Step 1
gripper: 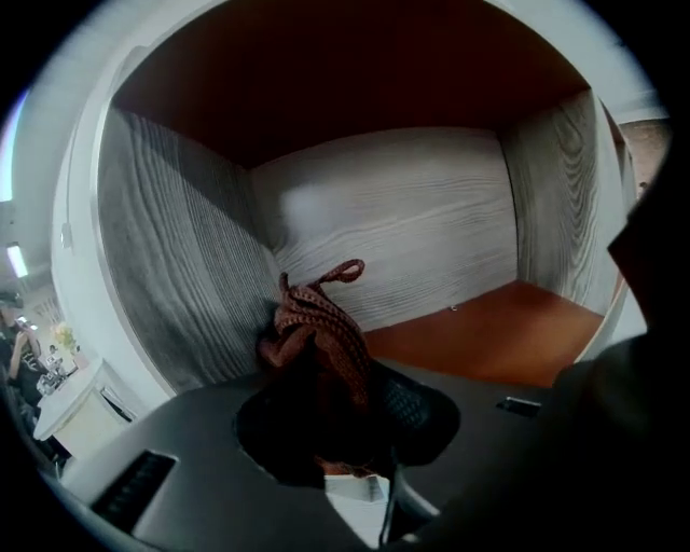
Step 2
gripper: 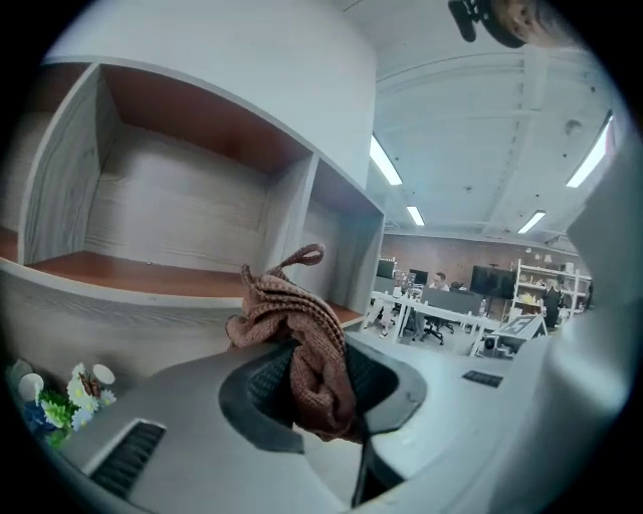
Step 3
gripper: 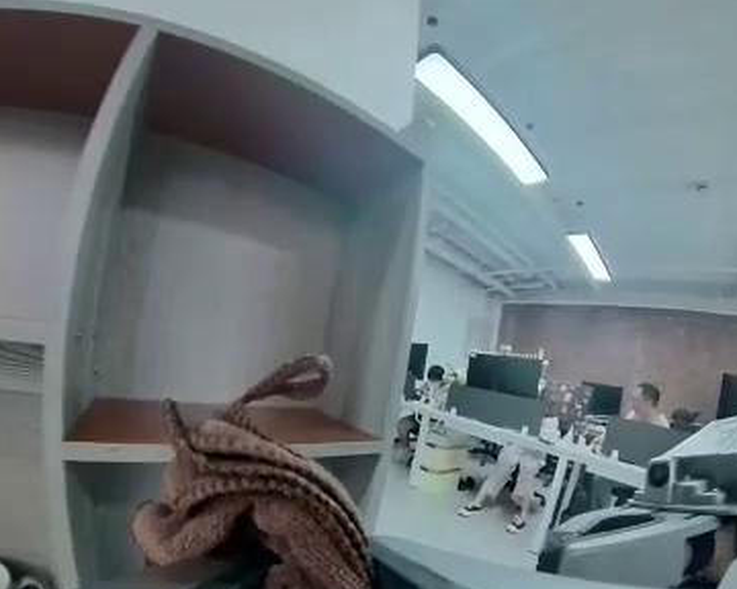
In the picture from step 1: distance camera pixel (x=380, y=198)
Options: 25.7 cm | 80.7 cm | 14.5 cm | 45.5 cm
14.5 cm
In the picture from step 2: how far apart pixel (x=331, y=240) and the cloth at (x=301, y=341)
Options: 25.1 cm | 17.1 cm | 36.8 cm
36.8 cm
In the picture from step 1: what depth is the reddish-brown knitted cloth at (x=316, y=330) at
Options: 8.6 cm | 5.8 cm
8.6 cm
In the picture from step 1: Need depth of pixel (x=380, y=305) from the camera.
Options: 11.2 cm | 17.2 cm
17.2 cm
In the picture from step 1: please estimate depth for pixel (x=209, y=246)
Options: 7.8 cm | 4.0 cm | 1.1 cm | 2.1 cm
7.8 cm
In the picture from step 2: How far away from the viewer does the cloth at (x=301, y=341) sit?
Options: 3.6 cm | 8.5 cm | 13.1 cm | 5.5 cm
8.5 cm
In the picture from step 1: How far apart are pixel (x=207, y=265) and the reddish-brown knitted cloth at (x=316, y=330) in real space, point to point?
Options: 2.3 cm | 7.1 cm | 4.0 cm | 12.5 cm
7.1 cm
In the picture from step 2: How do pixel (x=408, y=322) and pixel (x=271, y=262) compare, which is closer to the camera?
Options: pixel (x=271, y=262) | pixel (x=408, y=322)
pixel (x=271, y=262)
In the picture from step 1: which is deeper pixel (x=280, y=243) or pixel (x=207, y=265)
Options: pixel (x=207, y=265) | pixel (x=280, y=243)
pixel (x=280, y=243)
